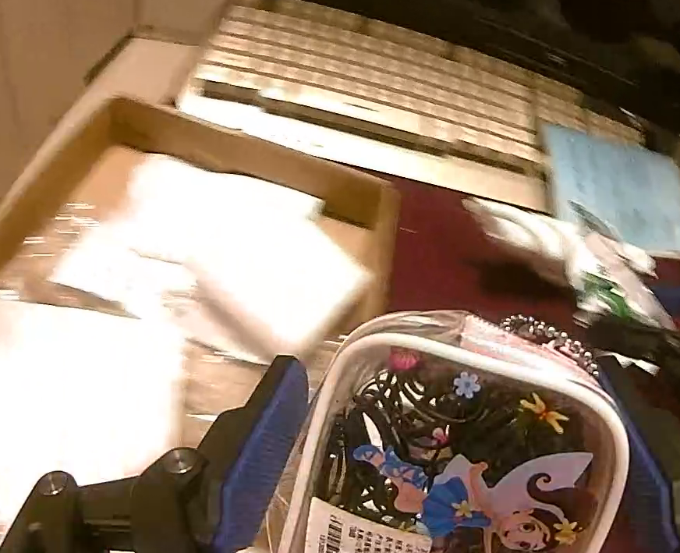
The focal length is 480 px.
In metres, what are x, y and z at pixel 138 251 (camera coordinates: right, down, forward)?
(-0.099, -0.010, 0.220)

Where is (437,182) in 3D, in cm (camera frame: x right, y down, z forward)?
(7.5, -7.3, 36.0)

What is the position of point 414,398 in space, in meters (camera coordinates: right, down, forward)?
(0.015, 0.026, 0.099)

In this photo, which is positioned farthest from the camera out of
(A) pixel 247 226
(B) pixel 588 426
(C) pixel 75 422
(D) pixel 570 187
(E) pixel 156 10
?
(E) pixel 156 10

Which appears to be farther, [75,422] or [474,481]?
[75,422]

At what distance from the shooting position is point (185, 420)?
0.187 metres

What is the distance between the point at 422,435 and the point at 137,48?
186.5 cm

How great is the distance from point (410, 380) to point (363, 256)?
0.200m

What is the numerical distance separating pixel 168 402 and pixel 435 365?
0.133 meters

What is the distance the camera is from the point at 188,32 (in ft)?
5.192

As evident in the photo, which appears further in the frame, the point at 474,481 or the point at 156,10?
the point at 156,10

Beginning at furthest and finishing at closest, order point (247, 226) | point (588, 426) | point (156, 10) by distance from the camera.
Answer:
point (156, 10)
point (247, 226)
point (588, 426)

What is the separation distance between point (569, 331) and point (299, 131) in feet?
0.803

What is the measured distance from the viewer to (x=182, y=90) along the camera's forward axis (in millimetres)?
345

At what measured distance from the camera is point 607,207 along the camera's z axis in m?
0.364

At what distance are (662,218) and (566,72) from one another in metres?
0.177

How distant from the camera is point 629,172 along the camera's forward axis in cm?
37.9

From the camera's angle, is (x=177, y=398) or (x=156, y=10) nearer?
(x=177, y=398)

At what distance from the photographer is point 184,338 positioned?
0.691ft

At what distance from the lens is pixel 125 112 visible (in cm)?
28.8

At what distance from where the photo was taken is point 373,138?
1.180 ft

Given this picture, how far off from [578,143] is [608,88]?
108mm

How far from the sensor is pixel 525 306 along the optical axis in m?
0.307
